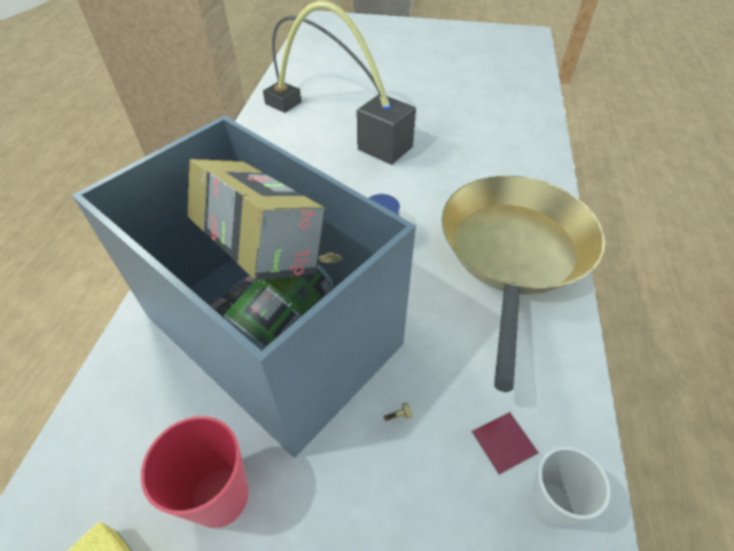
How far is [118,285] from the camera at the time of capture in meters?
1.71

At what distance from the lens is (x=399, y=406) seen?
580mm

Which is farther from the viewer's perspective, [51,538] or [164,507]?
[51,538]

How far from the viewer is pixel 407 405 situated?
56.1 centimetres

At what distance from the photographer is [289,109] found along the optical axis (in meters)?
1.00

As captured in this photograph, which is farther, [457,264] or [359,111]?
[359,111]

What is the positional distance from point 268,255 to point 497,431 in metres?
0.34

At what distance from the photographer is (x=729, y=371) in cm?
148.0

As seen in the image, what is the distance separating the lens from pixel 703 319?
1.60 meters

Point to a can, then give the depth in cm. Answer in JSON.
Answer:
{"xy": [276, 305], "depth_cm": 50.5}

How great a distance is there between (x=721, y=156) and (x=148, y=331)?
2538 mm

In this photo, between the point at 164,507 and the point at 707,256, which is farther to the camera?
the point at 707,256

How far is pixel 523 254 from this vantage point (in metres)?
0.73

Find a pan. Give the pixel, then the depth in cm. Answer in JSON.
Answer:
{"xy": [520, 246], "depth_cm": 74.6}

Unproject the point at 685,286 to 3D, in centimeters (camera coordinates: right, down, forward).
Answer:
(113.5, 3.9, 169.7)

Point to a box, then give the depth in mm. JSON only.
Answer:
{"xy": [256, 218], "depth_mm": 424}

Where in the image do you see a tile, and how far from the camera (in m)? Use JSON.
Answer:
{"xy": [505, 442], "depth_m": 0.548}

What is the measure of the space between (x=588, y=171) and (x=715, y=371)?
39.13 inches

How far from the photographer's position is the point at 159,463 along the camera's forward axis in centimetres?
45.1

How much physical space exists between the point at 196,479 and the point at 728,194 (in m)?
2.35

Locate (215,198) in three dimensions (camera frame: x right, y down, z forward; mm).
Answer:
(-158, -81, 495)
